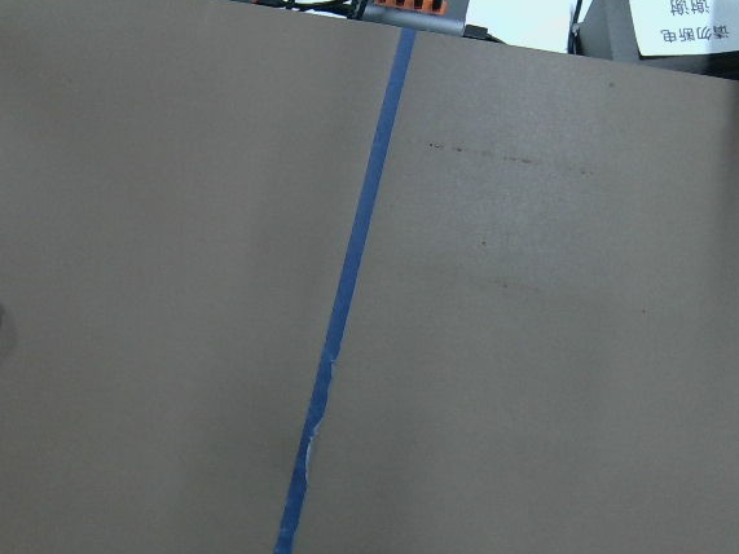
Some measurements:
The spot at pixel (145, 469) lies at roughly fourteen inches from the camera.
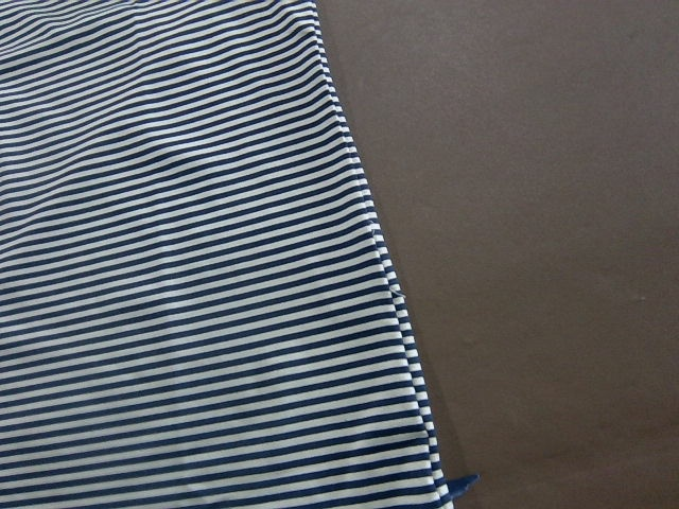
The spot at pixel (140, 32) lies at roughly twelve inches from the camera.
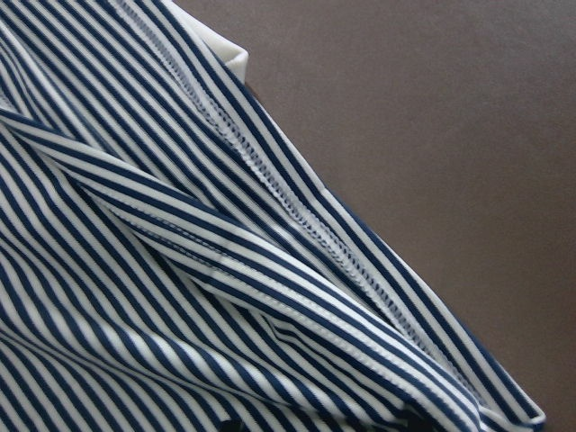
The spot at pixel (235, 51) lies at roughly seven inches from the camera.
